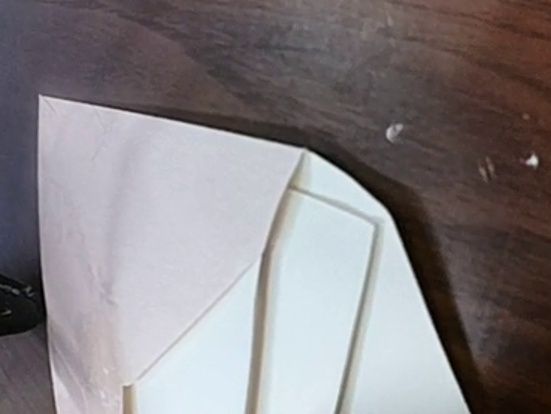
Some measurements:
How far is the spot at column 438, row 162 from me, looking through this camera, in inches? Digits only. 2.9
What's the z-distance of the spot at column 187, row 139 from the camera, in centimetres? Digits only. 10.6
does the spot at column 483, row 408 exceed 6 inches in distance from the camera no
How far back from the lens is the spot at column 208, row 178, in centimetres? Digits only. 10.3
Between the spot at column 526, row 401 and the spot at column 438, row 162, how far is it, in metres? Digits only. 0.040
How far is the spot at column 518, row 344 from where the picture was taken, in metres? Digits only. 0.067
